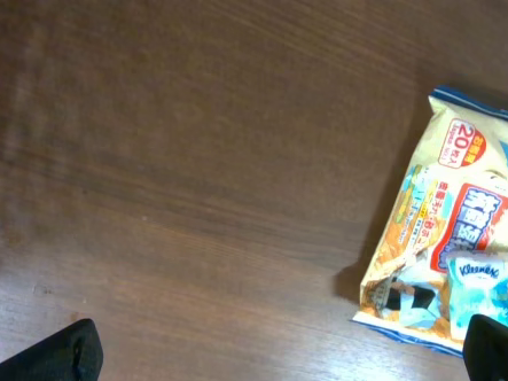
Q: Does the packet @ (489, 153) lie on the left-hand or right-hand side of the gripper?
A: right
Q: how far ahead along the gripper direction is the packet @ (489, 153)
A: 9.2 inches
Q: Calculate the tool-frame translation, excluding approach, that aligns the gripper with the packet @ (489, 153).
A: 6.8 inches right, then 1.0 inches down
